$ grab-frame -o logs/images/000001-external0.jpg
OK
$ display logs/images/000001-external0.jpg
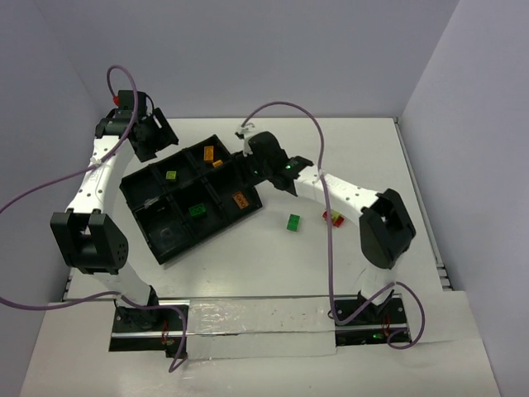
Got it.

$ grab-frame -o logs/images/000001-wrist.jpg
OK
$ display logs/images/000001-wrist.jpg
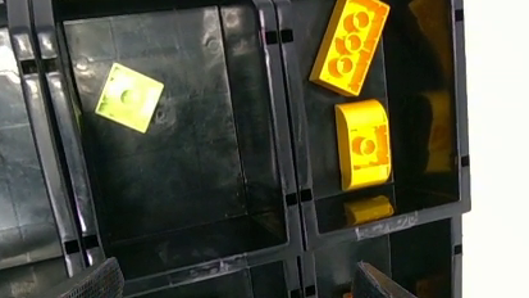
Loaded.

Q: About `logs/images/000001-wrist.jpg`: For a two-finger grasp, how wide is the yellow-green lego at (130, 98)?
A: Just about 0.032 meters.
